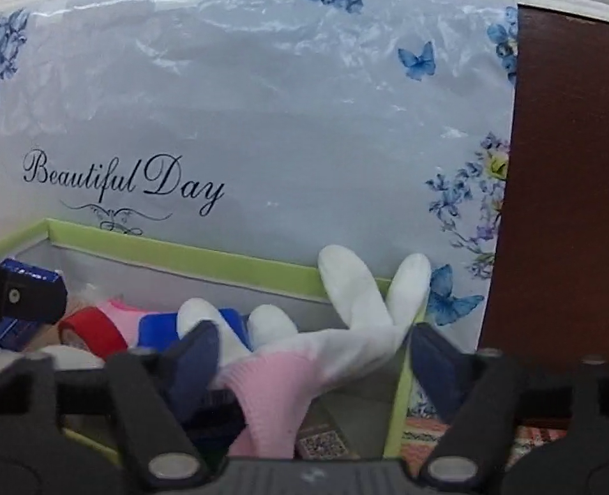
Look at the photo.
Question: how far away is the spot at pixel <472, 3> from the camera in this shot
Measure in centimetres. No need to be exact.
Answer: 20 centimetres

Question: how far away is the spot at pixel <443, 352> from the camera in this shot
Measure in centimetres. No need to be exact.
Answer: 10 centimetres

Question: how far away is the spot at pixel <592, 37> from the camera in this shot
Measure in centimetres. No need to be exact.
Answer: 19 centimetres

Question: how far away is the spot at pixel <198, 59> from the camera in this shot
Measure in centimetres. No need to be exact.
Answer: 25 centimetres

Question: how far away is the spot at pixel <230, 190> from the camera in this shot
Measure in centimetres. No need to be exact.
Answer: 27 centimetres

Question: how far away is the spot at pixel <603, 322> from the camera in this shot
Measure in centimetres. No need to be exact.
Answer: 23 centimetres

